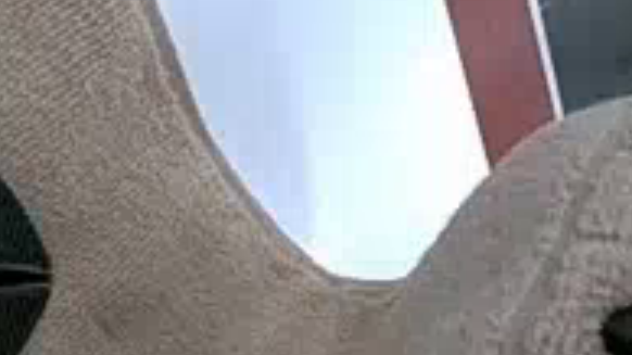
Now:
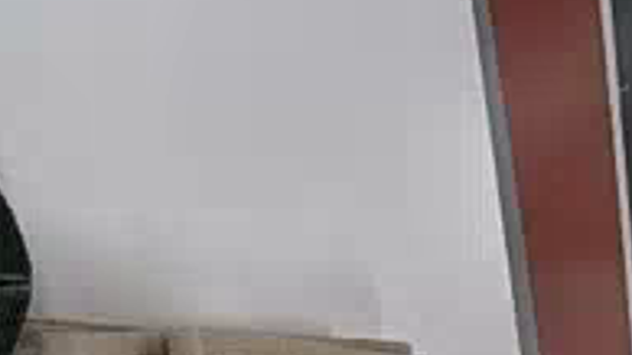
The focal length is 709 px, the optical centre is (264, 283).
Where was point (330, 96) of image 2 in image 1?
out of view
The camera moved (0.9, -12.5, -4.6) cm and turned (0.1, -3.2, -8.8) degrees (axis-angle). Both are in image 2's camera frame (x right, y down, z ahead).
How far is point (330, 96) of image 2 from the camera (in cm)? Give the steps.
Match in image 1: out of view, so can't triangulate
Estimated depth ≈ 31.8 cm
